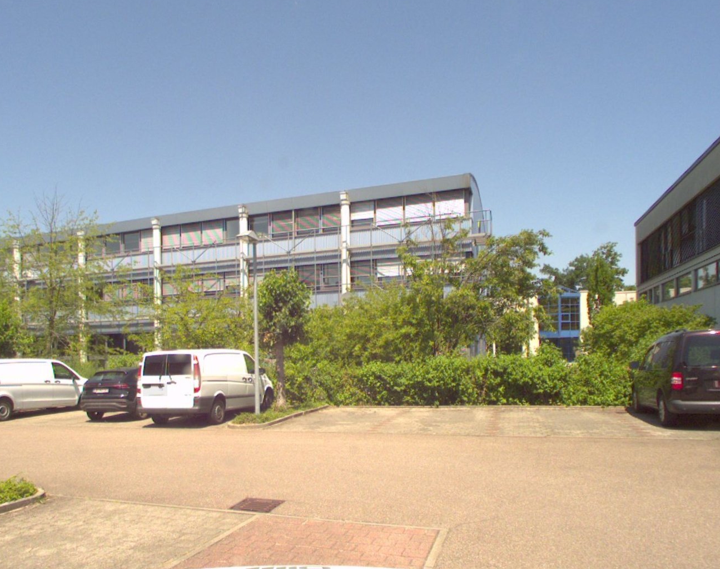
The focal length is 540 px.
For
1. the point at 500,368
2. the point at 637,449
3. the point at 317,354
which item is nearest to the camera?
the point at 637,449

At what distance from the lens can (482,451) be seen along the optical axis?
8626 millimetres

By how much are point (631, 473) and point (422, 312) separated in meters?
10.7

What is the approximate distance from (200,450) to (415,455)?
3752 millimetres

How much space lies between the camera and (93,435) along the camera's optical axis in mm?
11072

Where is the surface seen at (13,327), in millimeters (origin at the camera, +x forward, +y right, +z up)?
(17631, -12449, -1412)

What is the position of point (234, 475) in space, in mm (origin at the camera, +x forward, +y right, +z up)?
(7152, -1792, -2648)

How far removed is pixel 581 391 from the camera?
49.2 ft

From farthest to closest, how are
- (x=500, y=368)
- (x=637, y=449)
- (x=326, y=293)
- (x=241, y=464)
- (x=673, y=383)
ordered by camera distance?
1. (x=326, y=293)
2. (x=500, y=368)
3. (x=673, y=383)
4. (x=637, y=449)
5. (x=241, y=464)

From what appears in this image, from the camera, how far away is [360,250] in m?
29.2

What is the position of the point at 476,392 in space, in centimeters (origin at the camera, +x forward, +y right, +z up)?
(1592, 320, -311)

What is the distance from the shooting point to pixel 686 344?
11036mm

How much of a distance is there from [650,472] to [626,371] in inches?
351

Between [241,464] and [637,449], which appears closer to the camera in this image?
[241,464]

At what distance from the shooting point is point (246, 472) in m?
7.36

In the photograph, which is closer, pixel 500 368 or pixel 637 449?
pixel 637 449

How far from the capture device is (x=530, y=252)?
18.4 meters

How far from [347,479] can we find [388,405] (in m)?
9.36

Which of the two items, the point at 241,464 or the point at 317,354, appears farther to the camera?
the point at 317,354

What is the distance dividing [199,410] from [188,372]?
944 millimetres

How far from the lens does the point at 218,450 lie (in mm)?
9046

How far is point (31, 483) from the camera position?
232 inches

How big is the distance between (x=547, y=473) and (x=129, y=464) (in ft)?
20.4
